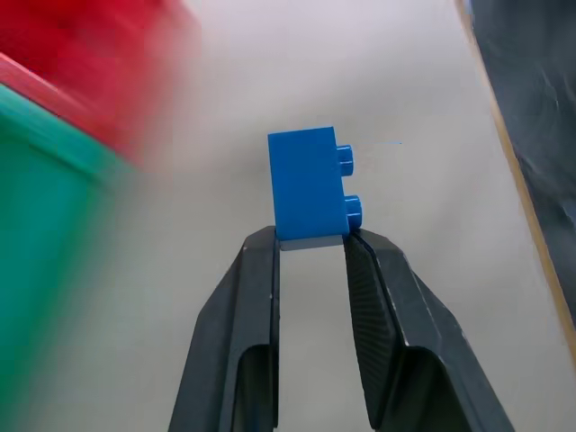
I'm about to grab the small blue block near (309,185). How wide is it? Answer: Maybe 1.9 centimeters.
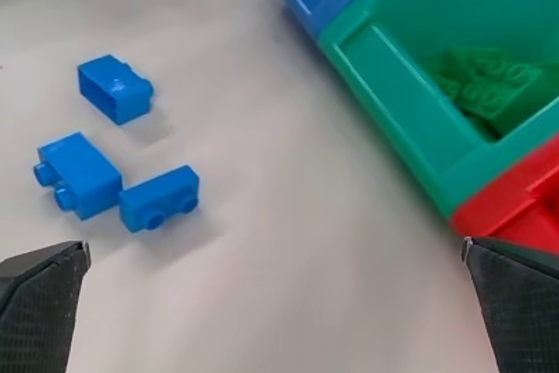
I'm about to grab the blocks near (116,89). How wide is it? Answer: Maybe 2.6 centimeters.
